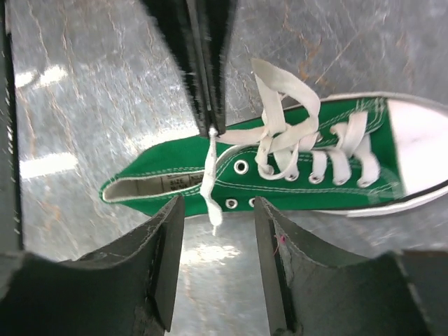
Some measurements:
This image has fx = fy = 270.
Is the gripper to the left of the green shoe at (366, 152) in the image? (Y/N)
Y
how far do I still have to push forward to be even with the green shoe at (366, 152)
Roughly 4.4 cm ahead of the tips.
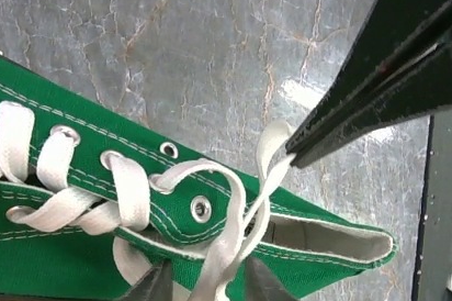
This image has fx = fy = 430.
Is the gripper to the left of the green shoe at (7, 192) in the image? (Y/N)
N
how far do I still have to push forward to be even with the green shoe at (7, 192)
Roughly 0.7 cm ahead of the tips.
